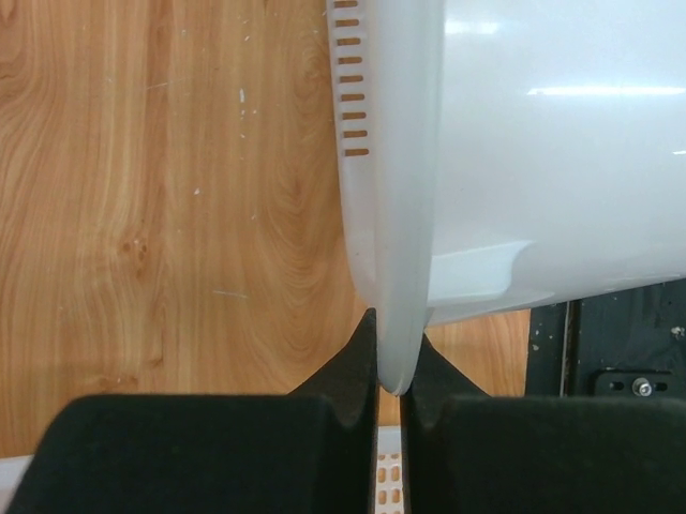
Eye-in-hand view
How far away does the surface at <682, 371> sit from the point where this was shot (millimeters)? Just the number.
323
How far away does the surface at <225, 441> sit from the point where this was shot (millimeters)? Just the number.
33
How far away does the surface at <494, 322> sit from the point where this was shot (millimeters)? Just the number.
324
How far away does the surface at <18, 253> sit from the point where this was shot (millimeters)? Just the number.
317
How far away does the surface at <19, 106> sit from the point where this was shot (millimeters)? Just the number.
314
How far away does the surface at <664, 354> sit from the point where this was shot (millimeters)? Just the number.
323
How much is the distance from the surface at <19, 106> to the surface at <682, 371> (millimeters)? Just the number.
495
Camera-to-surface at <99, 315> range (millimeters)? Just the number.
319
